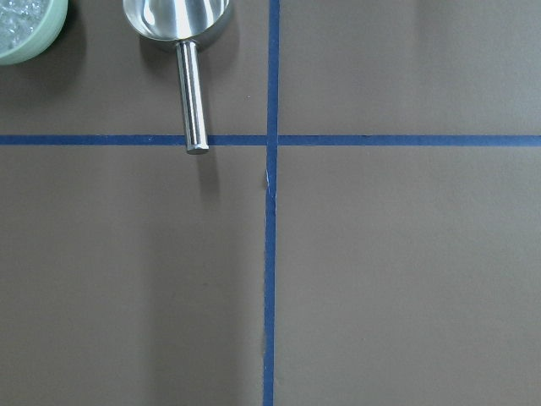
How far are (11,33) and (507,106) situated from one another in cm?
45.5

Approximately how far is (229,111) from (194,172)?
0.222 ft

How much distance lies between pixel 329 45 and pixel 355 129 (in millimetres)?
84

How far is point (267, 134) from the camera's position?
1.218 ft

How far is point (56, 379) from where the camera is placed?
0.382 metres

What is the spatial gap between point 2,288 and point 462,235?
1.466 ft

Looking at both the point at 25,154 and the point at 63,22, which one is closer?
the point at 63,22

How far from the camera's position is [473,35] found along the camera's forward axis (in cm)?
36.1

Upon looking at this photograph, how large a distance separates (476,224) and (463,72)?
0.463 feet

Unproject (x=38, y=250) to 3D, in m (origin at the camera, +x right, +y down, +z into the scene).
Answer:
(-0.229, 0.048, 0.384)

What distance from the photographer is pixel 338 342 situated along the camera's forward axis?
36.6 cm

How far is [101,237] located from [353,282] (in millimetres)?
246

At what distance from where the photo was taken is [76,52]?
38.3cm

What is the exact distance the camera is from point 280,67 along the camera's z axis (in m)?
0.371

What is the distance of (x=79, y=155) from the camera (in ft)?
1.254

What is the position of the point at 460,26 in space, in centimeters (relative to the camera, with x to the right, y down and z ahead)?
(17.5, -16.2, 36.2)

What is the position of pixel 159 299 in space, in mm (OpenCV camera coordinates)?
(-108, 94, 377)

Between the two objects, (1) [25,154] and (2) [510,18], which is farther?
(1) [25,154]

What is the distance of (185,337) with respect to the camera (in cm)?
37.5

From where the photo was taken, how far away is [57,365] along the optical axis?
38.2 centimetres
